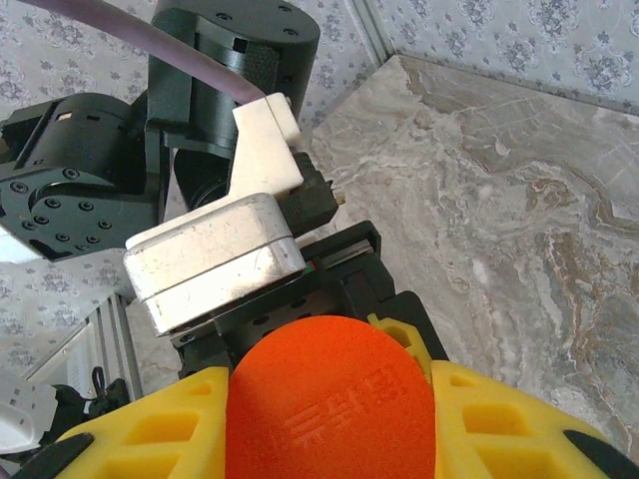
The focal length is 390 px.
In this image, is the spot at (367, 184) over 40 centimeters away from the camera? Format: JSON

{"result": true}

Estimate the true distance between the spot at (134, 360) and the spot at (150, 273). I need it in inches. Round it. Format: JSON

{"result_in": 25}

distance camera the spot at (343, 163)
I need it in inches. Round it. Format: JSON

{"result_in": 25}

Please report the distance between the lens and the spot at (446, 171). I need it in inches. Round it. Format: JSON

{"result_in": 21}

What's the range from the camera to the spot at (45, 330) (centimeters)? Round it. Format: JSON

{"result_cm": 75}

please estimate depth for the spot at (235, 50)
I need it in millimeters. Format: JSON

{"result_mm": 148}

